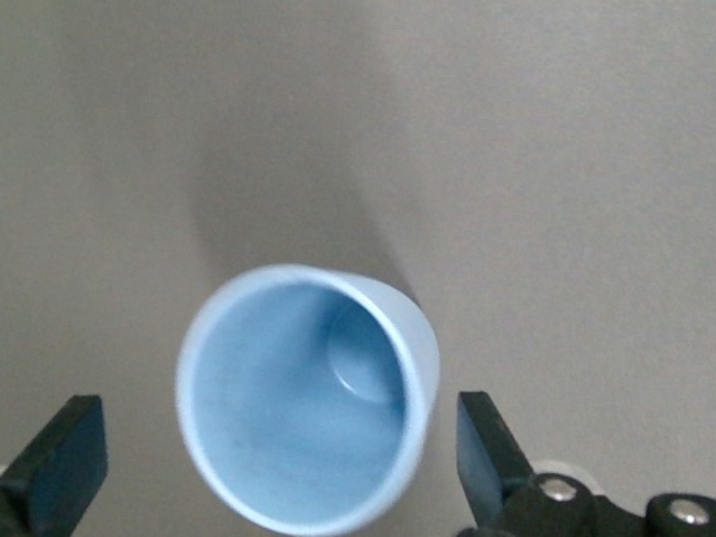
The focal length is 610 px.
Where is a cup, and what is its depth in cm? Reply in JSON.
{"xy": [310, 365], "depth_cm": 25.8}
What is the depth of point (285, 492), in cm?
19.7
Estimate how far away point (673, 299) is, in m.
0.25
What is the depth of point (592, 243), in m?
0.26
